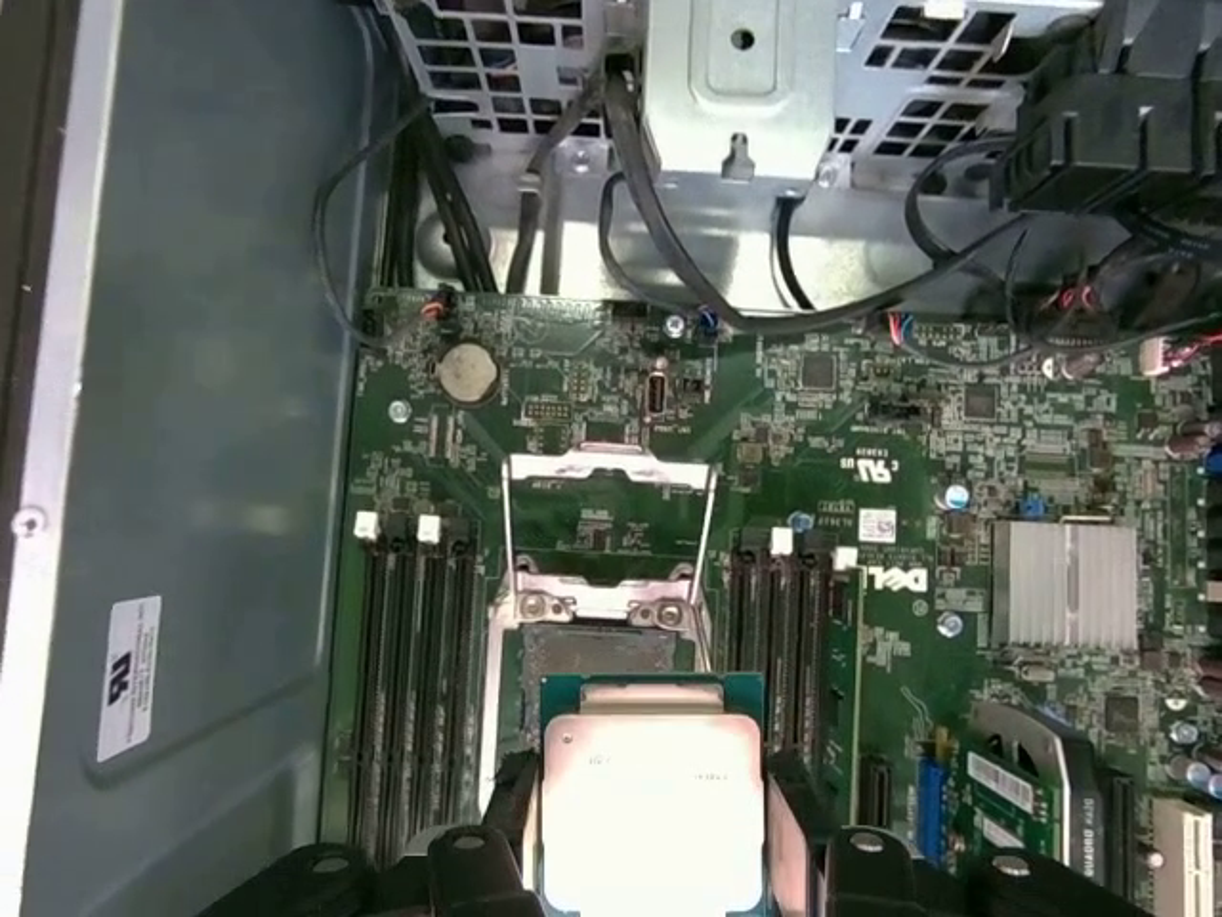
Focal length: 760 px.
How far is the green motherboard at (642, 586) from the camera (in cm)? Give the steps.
Real span ≈ 29.9 cm
Edge pixels: (338, 572), (1200, 613)
Apparent span = √((1200 - 338)² + (613 - 572)²) = 863 px
Depth = focal length · real span / apparent span = 760 · 29.9 / 863 = 26.3 cm
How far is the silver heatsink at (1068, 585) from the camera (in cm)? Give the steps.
Real span ≈ 4.7 cm
Edge pixels: (993, 583), (1136, 587)
Apparent span = √((1136 - 993)² + (587 - 583)²) = 143 px
Depth = focal length · real span / apparent span = 760 · 4.7 / 143 = 25.0 cm
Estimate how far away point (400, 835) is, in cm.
25.0
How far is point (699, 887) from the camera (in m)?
0.144
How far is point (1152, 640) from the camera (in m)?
0.260
